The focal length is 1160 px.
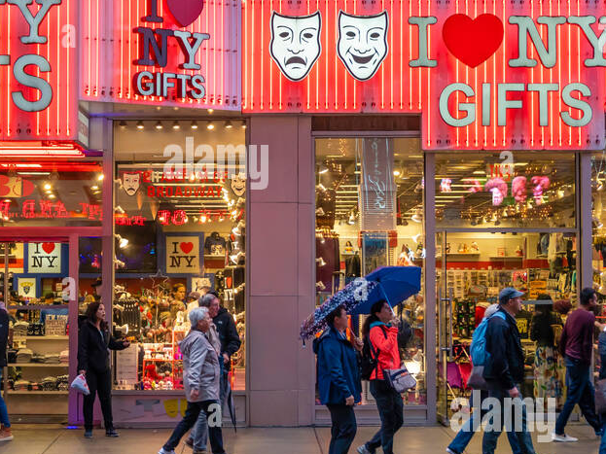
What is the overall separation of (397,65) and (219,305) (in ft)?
13.7

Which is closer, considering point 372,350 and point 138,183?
point 372,350

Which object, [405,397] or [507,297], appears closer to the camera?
[507,297]

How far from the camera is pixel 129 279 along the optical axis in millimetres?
15909

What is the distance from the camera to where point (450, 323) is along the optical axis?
16238 mm

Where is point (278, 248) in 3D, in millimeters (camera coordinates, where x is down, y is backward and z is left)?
(292, -15854, 336)

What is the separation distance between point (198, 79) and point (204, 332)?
12.5ft

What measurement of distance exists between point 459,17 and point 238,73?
3081mm

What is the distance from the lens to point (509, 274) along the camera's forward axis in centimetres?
1632

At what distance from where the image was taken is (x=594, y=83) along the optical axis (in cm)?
1594

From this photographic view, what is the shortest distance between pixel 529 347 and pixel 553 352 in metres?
0.35

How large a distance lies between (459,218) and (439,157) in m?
0.88

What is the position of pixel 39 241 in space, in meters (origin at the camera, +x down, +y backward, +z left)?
(0.21, -15.96, 3.68)

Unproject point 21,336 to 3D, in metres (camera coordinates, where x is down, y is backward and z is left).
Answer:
(1.55, -16.02, 3.94)

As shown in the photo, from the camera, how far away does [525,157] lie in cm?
1642

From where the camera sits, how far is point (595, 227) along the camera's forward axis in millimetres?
16384

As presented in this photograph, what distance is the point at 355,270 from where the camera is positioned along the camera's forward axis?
633 inches

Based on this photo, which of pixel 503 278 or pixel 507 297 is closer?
pixel 507 297

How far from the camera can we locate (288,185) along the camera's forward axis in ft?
52.3

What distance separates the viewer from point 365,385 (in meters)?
16.4

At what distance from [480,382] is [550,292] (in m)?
4.21
